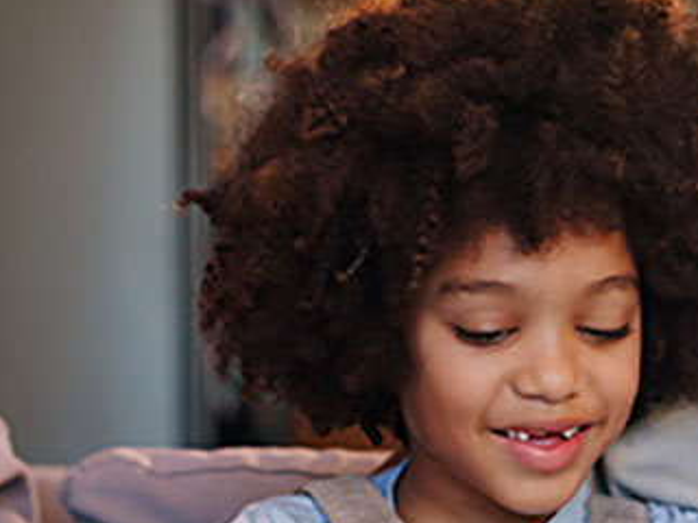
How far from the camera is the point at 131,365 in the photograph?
453 cm

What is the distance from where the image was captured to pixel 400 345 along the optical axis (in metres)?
1.27

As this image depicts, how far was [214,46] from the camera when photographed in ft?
15.2

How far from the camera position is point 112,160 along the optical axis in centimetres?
451

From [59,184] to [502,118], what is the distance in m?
3.38

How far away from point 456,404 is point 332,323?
13 centimetres

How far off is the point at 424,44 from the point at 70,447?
339cm

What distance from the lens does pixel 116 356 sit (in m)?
4.54

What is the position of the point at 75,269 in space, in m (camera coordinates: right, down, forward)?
(-0.62, 0.02, 4.54)

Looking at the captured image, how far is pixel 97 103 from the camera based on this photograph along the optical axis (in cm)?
451

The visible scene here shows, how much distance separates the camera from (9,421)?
451 centimetres

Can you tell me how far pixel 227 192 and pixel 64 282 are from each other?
3.26 meters

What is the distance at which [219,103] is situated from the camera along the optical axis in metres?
4.69

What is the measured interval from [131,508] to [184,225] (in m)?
2.93

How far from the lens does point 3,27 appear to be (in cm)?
453

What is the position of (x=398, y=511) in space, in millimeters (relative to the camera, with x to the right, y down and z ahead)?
(34, 175, 1343)

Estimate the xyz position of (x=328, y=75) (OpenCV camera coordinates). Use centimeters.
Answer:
(-1, -12, 130)
